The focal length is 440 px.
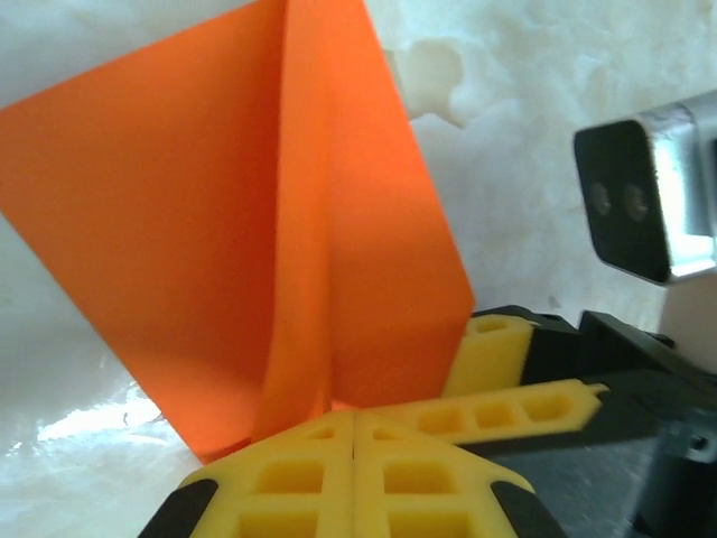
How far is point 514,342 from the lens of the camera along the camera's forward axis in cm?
13.2

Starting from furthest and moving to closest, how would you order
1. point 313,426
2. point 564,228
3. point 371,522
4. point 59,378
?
1. point 564,228
2. point 59,378
3. point 313,426
4. point 371,522

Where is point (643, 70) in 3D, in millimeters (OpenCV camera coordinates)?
(148, -102, 220)

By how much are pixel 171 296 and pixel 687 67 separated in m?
0.296

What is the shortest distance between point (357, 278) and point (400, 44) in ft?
0.244

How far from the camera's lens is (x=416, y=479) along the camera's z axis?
7.2 cm

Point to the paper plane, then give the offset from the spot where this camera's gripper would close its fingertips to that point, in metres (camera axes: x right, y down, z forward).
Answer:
[224, 224], offset (-0.034, -0.047, 0.022)

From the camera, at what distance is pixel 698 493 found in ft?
0.258

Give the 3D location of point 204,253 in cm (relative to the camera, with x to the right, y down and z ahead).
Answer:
(-3.8, -0.5, 11.5)

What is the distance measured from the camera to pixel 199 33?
104mm

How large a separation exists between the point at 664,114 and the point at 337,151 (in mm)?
79

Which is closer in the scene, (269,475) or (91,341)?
(269,475)

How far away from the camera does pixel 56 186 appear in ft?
0.312

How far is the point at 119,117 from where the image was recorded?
0.324ft

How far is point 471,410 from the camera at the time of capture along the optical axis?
0.292 feet

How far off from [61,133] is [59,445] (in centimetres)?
7.3

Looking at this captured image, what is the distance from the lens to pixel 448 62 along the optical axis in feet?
0.490

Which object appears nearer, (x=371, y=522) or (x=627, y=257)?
(x=371, y=522)
